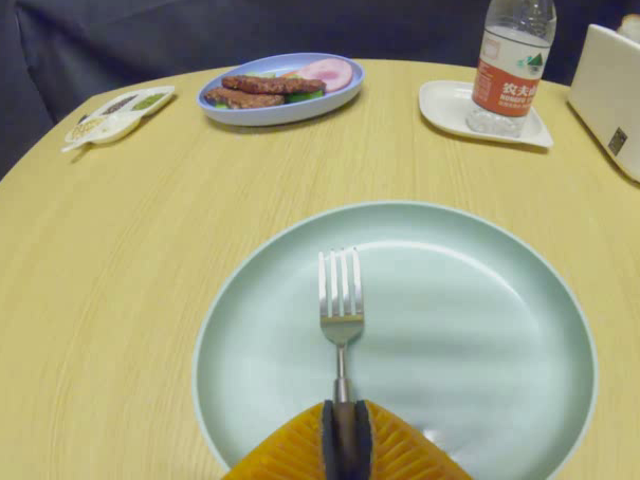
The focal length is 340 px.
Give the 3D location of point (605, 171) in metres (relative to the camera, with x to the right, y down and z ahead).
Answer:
(0.294, -0.089, 0.255)

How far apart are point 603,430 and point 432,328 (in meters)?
0.13

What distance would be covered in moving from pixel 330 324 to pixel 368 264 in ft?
0.16

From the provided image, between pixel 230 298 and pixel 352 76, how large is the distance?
1.176 feet

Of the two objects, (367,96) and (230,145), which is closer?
(230,145)

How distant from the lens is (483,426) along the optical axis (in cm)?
12.6

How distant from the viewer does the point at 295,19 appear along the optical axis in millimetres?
502

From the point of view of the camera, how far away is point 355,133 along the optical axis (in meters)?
0.31

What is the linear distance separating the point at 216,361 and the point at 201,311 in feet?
0.18

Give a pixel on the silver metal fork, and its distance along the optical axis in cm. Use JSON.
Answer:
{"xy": [341, 299], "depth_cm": 18.1}

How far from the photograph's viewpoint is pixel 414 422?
0.442ft

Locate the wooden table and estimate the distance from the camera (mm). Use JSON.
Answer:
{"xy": [90, 273], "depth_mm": 224}

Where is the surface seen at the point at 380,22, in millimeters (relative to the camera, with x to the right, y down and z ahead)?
(95, -455, 487)

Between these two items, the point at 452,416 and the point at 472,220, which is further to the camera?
the point at 472,220

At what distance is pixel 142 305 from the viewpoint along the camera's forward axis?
0.661 feet

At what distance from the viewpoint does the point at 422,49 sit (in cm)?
51.7

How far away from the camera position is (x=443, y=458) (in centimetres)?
8.2

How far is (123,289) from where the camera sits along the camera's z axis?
0.21 m

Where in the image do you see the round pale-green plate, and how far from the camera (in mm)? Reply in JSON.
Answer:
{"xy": [503, 315], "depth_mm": 164}
